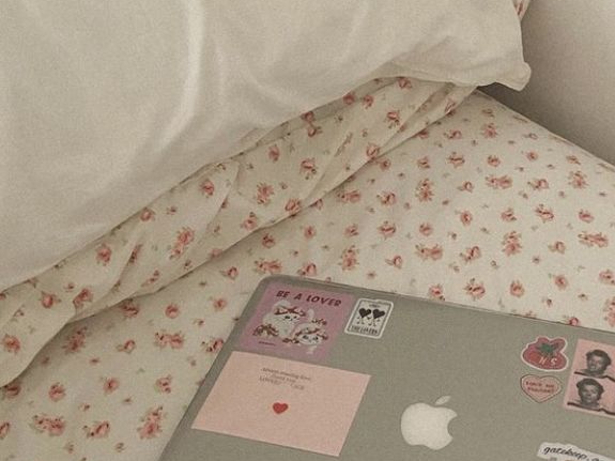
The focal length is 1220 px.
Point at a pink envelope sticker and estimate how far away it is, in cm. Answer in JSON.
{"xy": [283, 402], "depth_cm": 80.3}
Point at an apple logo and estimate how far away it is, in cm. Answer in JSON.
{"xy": [428, 425], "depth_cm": 78.2}
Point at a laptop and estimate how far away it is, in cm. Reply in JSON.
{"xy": [441, 460], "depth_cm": 76.3}
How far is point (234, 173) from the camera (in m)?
0.87
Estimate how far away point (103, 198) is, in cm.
77.2
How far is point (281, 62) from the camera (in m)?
0.81
